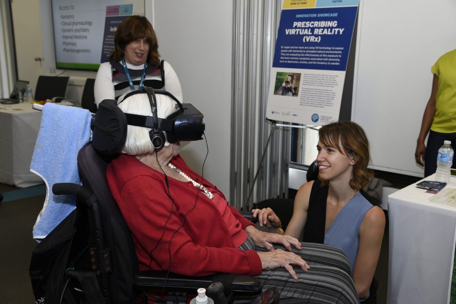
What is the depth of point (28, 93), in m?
5.324
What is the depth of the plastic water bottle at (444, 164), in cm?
202.7
